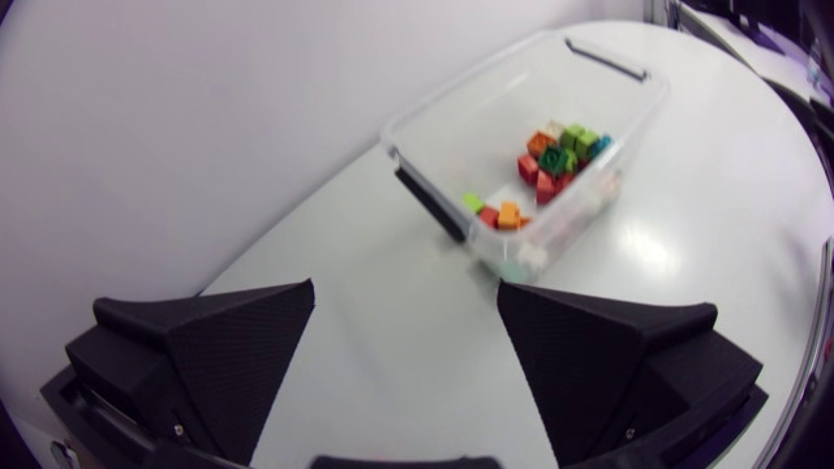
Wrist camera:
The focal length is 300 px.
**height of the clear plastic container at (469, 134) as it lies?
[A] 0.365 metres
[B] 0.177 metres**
B

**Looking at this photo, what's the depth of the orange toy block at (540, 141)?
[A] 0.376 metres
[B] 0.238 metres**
A

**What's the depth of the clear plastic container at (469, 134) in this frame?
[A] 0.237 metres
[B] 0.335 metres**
B

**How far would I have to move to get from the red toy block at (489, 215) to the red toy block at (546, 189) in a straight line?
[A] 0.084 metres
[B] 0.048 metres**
A

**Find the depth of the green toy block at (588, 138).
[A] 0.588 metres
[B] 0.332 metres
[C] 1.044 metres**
B

